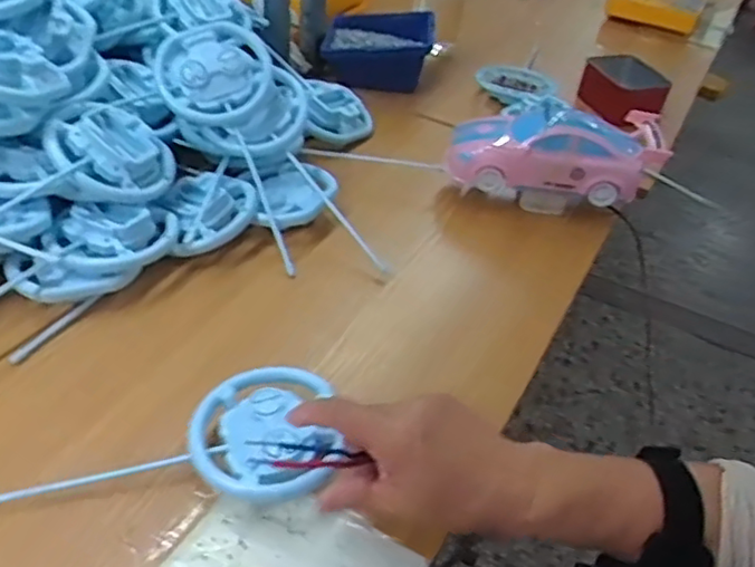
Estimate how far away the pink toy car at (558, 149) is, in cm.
69.3
